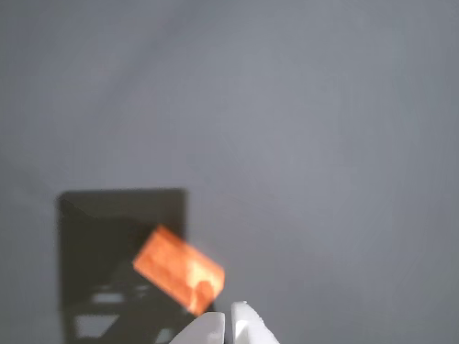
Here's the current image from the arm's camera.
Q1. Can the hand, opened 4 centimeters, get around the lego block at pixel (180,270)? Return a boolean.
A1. True

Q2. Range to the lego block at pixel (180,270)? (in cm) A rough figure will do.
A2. 13 centimeters.

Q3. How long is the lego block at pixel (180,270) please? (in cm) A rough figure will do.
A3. 4 centimeters.

